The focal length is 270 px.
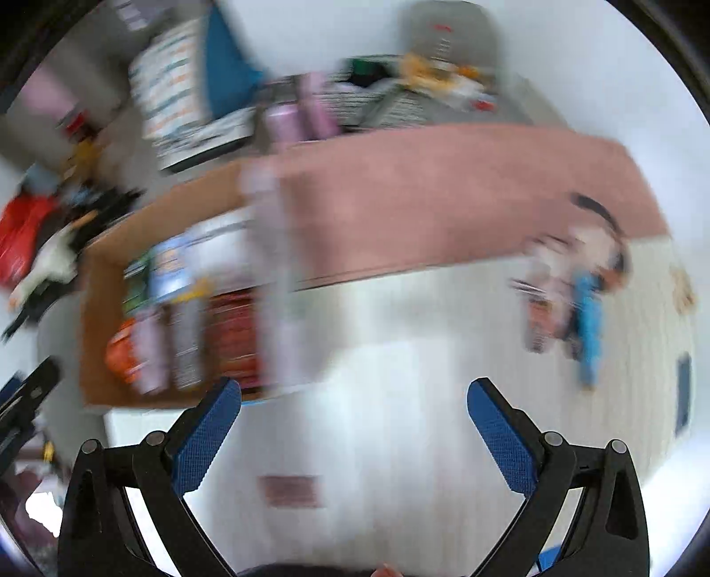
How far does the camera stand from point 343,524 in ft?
0.832

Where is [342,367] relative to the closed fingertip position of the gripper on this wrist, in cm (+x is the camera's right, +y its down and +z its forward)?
(-1.1, 3.9, 17.1)

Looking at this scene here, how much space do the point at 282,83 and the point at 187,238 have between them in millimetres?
856

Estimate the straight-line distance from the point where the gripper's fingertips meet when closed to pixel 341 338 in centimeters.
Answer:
17.9

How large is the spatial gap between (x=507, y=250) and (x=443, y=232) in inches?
3.52

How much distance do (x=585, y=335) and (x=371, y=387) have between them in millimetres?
283

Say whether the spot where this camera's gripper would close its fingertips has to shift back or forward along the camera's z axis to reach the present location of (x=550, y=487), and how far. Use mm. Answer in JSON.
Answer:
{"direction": "back", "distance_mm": 86}

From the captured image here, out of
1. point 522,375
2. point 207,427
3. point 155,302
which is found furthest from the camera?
point 155,302

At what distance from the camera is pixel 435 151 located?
351 millimetres

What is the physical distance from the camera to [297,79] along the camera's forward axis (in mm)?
775

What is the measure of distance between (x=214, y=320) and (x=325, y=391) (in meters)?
0.152

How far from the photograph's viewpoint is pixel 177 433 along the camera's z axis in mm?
66

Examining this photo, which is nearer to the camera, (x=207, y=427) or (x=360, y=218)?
(x=207, y=427)

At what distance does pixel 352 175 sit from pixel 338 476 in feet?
1.275

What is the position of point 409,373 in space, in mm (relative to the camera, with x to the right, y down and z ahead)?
(64, 81, 290)

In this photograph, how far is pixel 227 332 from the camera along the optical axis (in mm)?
280

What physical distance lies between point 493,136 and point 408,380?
0.403 metres

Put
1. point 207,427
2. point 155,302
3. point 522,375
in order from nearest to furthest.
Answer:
point 207,427 → point 522,375 → point 155,302

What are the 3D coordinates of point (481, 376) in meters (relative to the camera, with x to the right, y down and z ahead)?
(0.147, 0.086, 0.277)

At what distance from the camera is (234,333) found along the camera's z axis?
0.279 m

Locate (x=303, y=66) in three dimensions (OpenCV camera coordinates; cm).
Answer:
(-19.1, -92.5, 78.0)

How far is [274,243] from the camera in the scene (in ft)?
1.003

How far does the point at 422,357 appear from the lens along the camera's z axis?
0.292m

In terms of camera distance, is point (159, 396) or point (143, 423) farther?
point (143, 423)

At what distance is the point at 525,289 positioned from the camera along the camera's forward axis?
0.292 m

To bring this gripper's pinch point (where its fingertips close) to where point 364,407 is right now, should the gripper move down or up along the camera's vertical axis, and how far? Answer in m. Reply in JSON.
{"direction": "down", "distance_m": 0.083}
